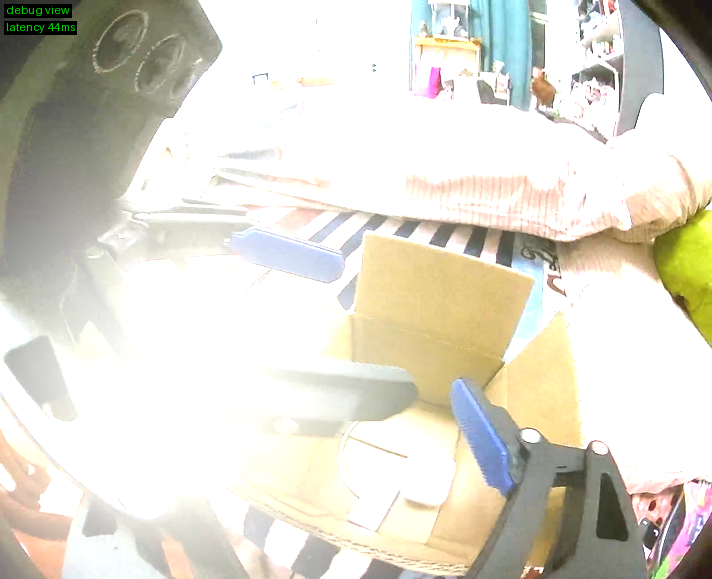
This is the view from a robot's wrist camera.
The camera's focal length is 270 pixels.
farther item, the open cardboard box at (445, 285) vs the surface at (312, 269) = the open cardboard box at (445, 285)
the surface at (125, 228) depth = 80 mm
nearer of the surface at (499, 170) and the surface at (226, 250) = the surface at (226, 250)
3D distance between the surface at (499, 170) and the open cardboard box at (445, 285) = 338 mm
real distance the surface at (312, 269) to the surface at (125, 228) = 96 mm
